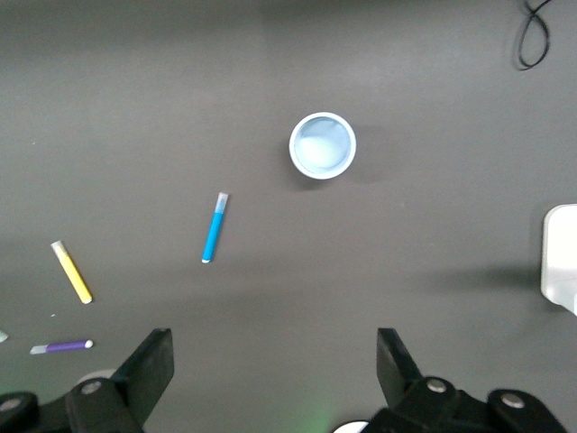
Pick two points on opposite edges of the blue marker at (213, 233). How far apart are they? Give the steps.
Real size ≈ 13.1 cm
Edge pixels: (206, 262), (224, 193)
Apparent size = sqrt((224 - 206)^2 + (262 - 193)^2) = 71 px
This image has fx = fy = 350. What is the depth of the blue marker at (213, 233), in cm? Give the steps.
Distance from the camera = focal length * real size / apparent size = 350 * 13.1 / 71 = 64.6 cm
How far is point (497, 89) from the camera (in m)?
0.530
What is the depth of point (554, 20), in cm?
50.3
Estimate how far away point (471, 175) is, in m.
0.562
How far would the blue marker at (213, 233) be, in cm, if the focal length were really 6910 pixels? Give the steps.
Distance from the camera = focal length * real size / apparent size = 6910 * 13.1 / 71 = 1274.9 cm
